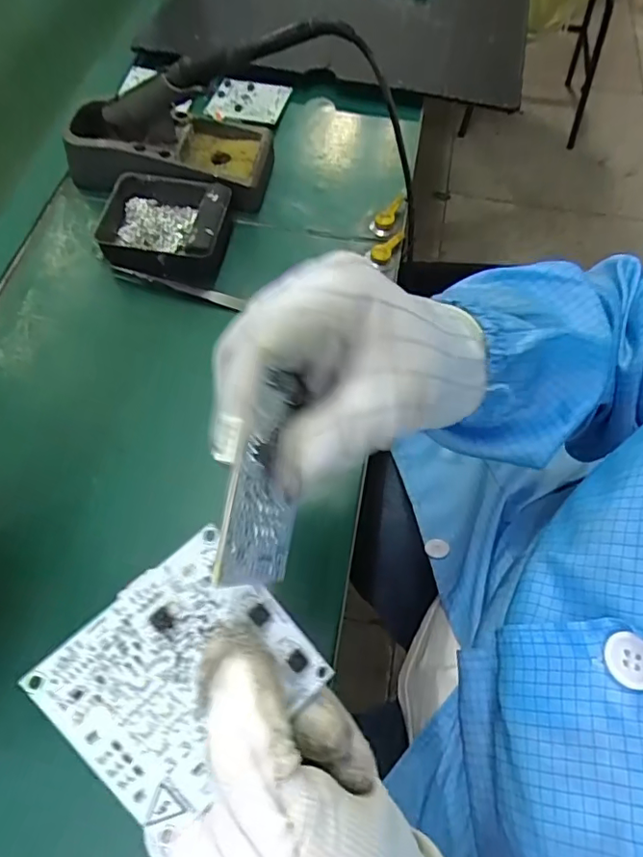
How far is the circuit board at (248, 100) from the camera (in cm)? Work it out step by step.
Endpoints: (210, 97), (285, 107)
Real size ≈ 7.3 cm
Size in the image = √((285 - 210)² + (107 - 97)²) = 76 px
Focal length ≈ 540 px
Distance = focal length × real size / size in the image = 540 × 7.3 / 76 = 51.9 cm
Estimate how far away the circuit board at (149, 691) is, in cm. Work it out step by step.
Endpoints: (89, 768), (282, 607)
Real size ≈ 7.9 cm
Size in the image = √((282 - 89)² + (768 - 607)²) = 251 px
Distance = focal length × real size / size in the image = 540 × 7.9 / 251 = 17.0 cm
